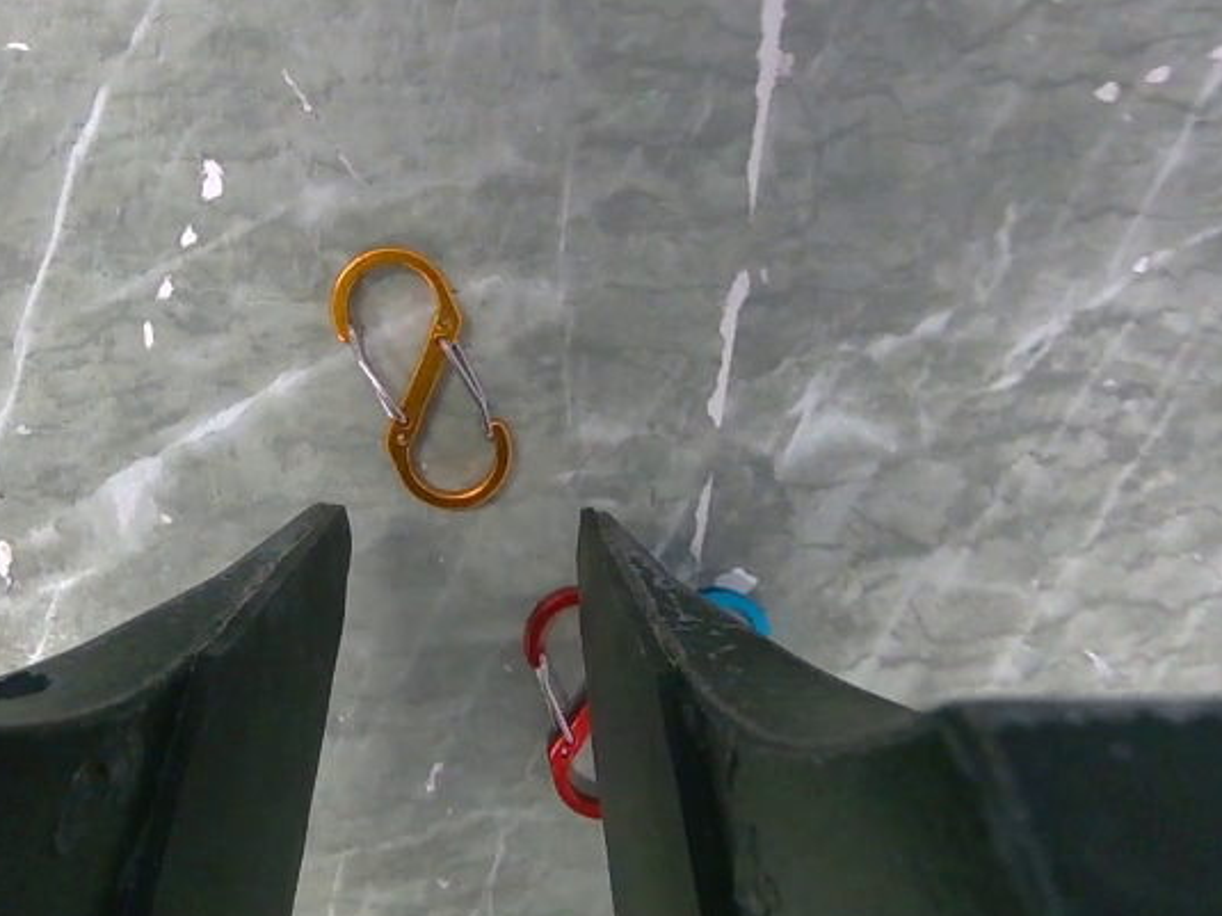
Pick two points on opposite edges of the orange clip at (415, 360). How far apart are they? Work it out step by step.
Actual size ~ 5.2 cm
Opposite edges: (369, 252), (478, 506)
Size in the image = sqrt((478 - 369)**2 + (506 - 252)**2) = 276 px
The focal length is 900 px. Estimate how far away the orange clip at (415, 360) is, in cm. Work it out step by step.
Distance from the camera = focal length * actual size / size in the image = 900 * 5.2 / 276 = 17.0 cm
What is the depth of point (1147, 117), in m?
0.176
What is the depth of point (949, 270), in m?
0.178
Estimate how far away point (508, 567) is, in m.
0.180
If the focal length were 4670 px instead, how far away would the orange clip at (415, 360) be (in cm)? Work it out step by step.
Distance from the camera = focal length * actual size / size in the image = 4670 * 5.2 / 276 = 88.0 cm
